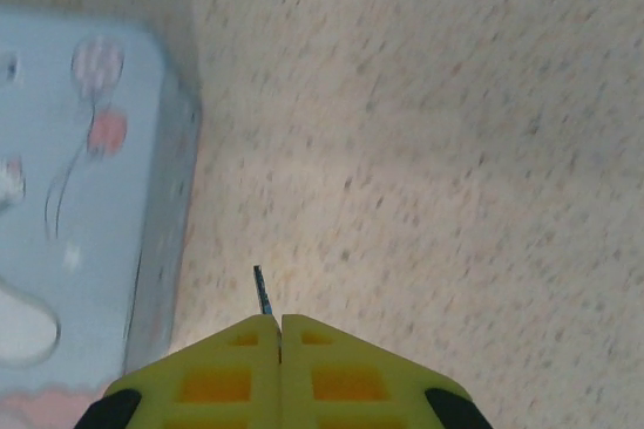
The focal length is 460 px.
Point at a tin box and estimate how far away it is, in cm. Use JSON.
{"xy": [14, 211], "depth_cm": 13.1}
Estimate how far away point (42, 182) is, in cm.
13.1
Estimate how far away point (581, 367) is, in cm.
19.8
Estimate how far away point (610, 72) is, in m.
0.21
